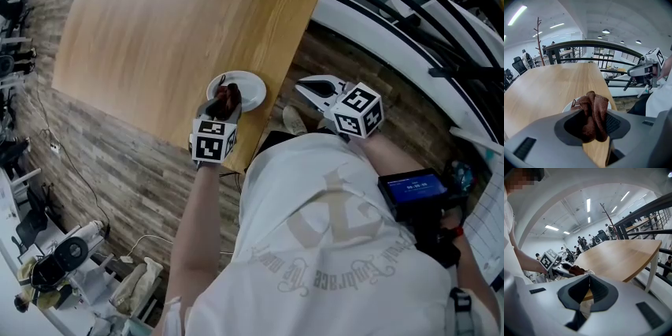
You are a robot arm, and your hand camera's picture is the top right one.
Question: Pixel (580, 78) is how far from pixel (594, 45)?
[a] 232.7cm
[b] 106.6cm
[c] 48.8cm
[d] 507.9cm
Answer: [c] 48.8cm

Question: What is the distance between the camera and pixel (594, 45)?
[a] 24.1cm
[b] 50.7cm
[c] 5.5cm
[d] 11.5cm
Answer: [b] 50.7cm

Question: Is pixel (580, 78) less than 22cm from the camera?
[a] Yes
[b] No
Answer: [b] No

